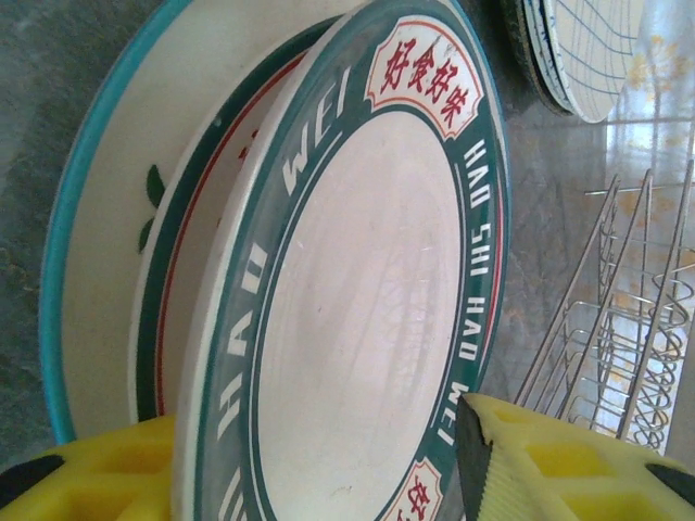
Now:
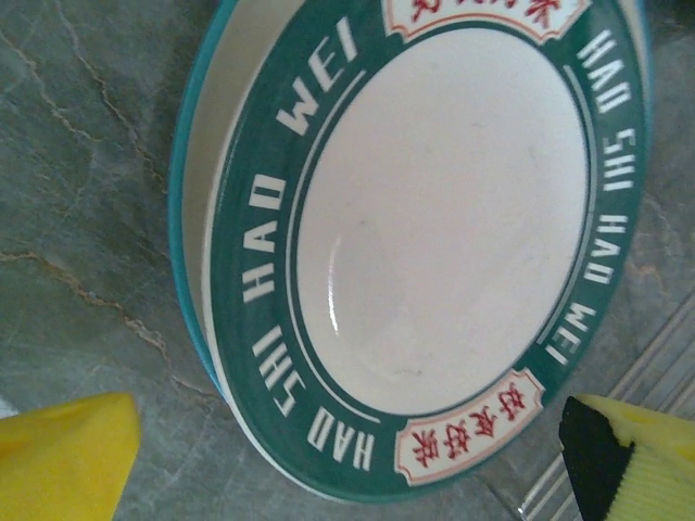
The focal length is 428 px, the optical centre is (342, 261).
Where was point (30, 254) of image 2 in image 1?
out of view
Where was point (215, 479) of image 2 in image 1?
out of view
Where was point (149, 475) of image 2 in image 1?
out of view
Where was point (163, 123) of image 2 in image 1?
[26, 202]
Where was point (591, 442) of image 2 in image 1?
on the gripper
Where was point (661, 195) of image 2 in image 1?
[516, 247]
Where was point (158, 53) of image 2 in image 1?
[18, 117]
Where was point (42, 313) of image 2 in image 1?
out of view
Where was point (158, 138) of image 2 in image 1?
[18, 221]
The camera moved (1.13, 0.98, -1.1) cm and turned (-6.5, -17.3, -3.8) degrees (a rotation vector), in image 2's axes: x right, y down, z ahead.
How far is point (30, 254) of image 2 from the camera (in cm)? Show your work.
Same point in image 1: out of view, so can't triangulate
Depth by eye ≈ 10.2 cm
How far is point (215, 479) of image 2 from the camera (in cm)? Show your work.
Same point in image 1: out of view, so can't triangulate
Depth by eye ≈ 14.6 cm
